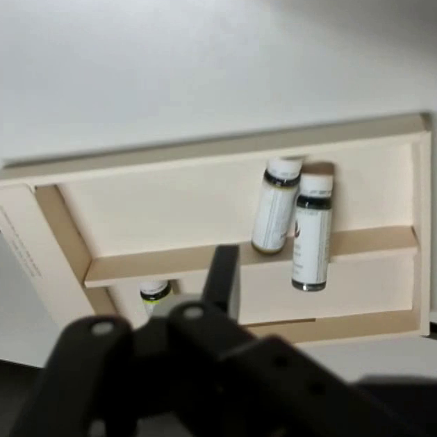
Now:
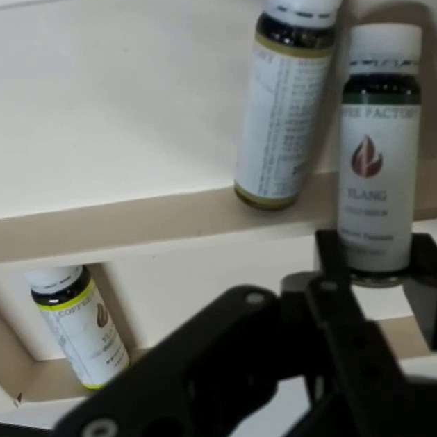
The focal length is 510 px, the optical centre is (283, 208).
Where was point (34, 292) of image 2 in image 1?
[142, 293]
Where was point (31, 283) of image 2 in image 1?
[142, 288]
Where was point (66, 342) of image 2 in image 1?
hidden
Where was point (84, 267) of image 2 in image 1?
[168, 281]
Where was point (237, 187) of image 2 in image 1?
[253, 243]
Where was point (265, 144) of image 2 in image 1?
[266, 225]
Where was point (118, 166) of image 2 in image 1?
[191, 229]
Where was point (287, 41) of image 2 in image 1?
[277, 184]
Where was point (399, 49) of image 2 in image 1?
[325, 188]
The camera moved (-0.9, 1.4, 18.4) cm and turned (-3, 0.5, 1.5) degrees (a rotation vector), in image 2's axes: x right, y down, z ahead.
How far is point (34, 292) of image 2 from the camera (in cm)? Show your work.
Match in image 1: (142, 293)
Lens distortion: small
Without the rotation = (142, 293) rotated by (3, -0.5, -1.5) degrees = (140, 270)
Disparity in x = 140 - 34 = 106 px
Pixels from centre = 140 - 283 = -143 px
Depth = (focal length · move right - pixels from centre · move ahead) / disparity = (510 · (-0.9) - (-143) · 18.4) / 106 = (-459 - (-2631.2)) / 106 = 2172.2 / 106 = 20.5 cm
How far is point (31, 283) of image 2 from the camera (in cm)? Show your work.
Match in image 1: (142, 288)
Lens distortion: small
Without the rotation = (142, 288) rotated by (3, -0.5, -1.5) degrees = (140, 265)
Disparity in x = 140 - 31 = 109 px
Pixels from centre = 140 - 283 = -143 px
Depth = (focal length · move right - pixels from centre · move ahead) / disparity = (510 · (-0.9) - (-143) · 18.4) / 109 = (-459 - (-2631.2)) / 109 = 2172.2 / 109 = 19.9 cm
